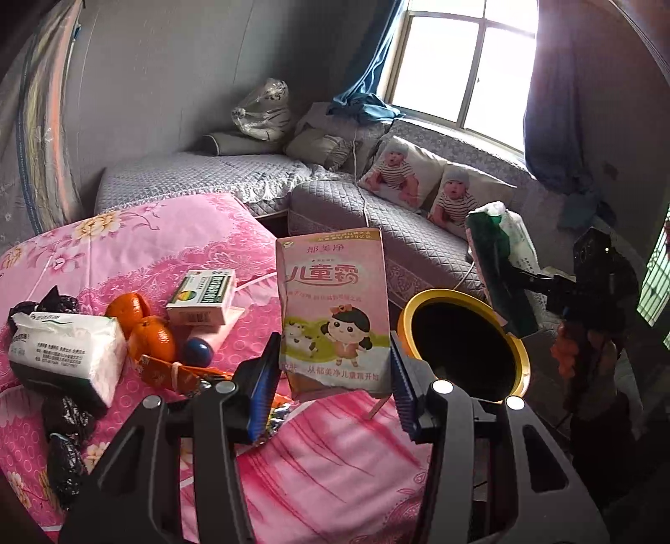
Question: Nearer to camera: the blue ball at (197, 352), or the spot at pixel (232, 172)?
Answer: the blue ball at (197, 352)

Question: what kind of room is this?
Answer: A living room

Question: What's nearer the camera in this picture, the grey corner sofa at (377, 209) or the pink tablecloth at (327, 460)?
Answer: the pink tablecloth

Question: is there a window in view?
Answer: Yes, at the back

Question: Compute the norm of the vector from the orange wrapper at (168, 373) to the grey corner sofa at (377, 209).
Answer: 41.2 inches

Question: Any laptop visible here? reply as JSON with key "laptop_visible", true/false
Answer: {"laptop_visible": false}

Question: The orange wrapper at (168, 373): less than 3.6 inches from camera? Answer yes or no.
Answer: no

